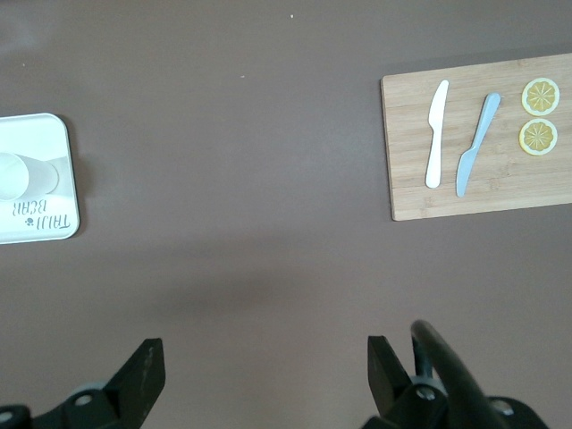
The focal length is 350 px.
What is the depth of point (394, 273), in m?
0.596
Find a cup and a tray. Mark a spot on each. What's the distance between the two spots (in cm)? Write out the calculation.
Cup: at (19, 175), depth ~ 57.1 cm
Tray: at (50, 218), depth ~ 61.3 cm
Gap in the image plane ~ 7.5 cm
Depth gap = 61.3 - 57.1 = 4.2 cm
Distance = sqrt(gap in the image plane**2 + depth gap**2) = sqrt(7.5**2 + 4.2**2) = 8.6 cm
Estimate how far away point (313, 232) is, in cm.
59.7
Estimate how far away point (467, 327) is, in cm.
59.8
